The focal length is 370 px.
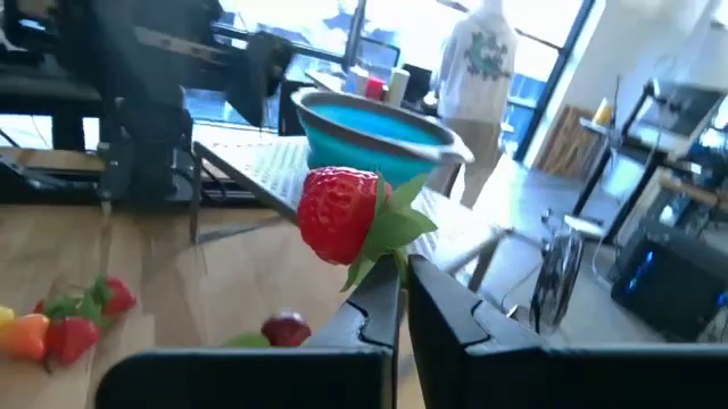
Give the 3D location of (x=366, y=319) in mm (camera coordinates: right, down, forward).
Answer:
(-1, 21, 66)

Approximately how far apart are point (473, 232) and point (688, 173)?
3250 mm

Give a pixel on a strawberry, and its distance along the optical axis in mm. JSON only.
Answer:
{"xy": [339, 214], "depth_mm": 107}

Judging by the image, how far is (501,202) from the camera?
374.5 cm

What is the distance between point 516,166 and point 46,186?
17.893 feet

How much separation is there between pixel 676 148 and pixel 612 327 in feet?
5.140

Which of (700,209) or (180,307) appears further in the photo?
(700,209)

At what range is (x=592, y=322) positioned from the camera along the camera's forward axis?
217.2 centimetres

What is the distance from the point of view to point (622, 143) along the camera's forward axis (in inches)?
111.64

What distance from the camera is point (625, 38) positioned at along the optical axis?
169.43 inches

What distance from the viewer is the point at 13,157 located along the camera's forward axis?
0.535 metres

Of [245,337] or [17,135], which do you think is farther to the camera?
[17,135]

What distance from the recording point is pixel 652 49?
4288mm

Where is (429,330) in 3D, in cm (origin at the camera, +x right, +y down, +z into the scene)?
(1.2, 2.6, 7.6)

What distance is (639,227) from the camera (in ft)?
8.460

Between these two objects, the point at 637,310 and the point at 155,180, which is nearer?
the point at 155,180

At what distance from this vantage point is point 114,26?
8.57 inches

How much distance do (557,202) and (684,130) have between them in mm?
1646
